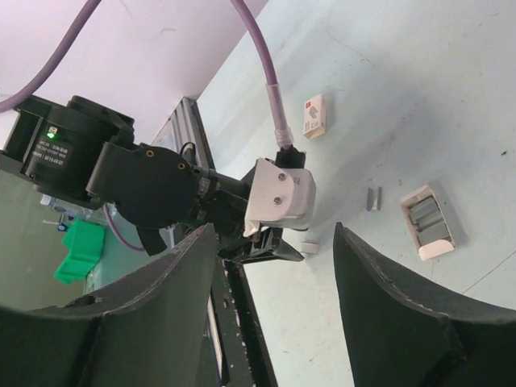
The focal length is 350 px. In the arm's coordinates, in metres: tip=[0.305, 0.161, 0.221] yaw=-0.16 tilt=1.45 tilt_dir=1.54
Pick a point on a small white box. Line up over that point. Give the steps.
Small white box: pixel (315, 105)
Going straight down, the gripper lands at: (457, 303)
Gap right in the picture ≈ -0.112 m
Gap up in the picture ≈ 0.274 m
Picture right, in the arm's axes = (cos(yaw), sin(yaw)) = (cos(-0.16), sin(-0.16)) = (0.987, -0.159)
Picture up, in the arm's axes = (-sin(yaw), cos(yaw)) = (0.159, 0.987)
Move = gap right × picture right + gap up × picture up = -0.112 × (0.987, -0.159) + 0.274 × (0.159, 0.987) = (-0.067, 0.288) m
New position = tip + move = (0.305, 0.161) + (-0.067, 0.288) = (0.238, 0.449) m
Length of the move = √((-0.067)² + 0.288²) = 0.296 m
Lined up before the move (within 0.02 m)? 0.296 ≥ 0.02, so no
